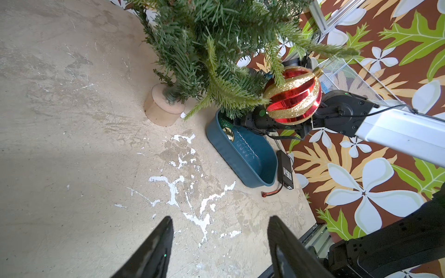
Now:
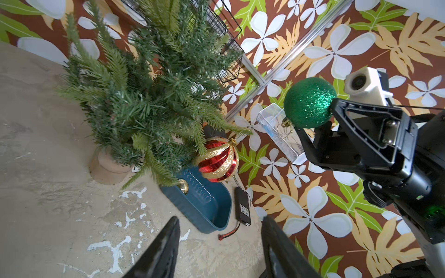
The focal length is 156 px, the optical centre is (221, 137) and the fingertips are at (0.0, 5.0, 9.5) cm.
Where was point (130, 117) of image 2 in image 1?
[200, 20]
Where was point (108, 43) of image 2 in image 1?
out of view
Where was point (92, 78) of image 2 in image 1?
out of view
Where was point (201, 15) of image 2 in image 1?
out of view
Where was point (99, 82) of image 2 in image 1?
out of view
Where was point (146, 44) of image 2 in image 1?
out of view
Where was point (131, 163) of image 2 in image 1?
[192, 92]
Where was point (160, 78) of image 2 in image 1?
out of view
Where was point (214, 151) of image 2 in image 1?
[294, 81]
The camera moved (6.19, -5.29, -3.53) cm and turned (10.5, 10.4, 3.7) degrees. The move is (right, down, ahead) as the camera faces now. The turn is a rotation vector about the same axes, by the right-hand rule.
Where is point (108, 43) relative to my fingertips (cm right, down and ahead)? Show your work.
In image 1: out of view, so can't triangulate
Estimated depth ~ 21.5 cm
Right of the camera ~ -15.7 cm
Down from the camera ~ -12.2 cm
From the fingertips = (right, down, depth) - fingertips = (-15.7, -12.2, 21.5) - (0.0, 5.0, 9.5) = (-15.7, -17.2, 12.0) cm
Between the fingers? no
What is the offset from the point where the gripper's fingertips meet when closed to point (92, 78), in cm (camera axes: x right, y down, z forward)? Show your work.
In image 1: out of view, so can't triangulate
Estimated depth ~ 21.5 cm
Right of the camera ~ -17.9 cm
Down from the camera ~ -7.7 cm
From the fingertips = (right, down, depth) - fingertips = (-17.9, -7.7, 21.5) - (0.0, 5.0, 9.5) = (-17.9, -12.7, 12.0) cm
Between the fingers? no
